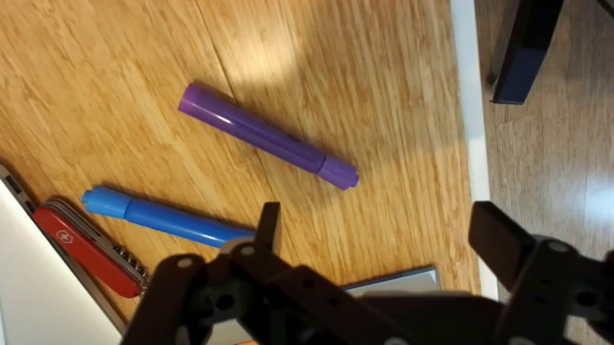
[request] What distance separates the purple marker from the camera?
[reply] Roughly 22.1 centimeters from the viewpoint.
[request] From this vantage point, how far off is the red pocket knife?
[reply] Roughly 23.9 centimeters from the viewpoint.
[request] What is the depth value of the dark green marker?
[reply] I can't tell, because I don't see any dark green marker.
